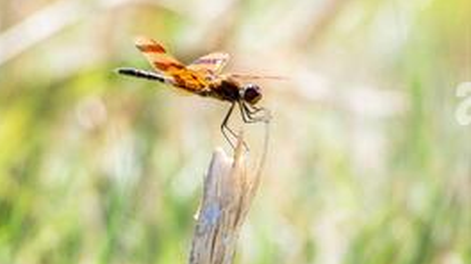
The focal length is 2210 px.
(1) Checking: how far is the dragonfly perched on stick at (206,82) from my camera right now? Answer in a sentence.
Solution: Looking through the camera, the dragonfly perched on stick at (206,82) is about 0.556 m away.
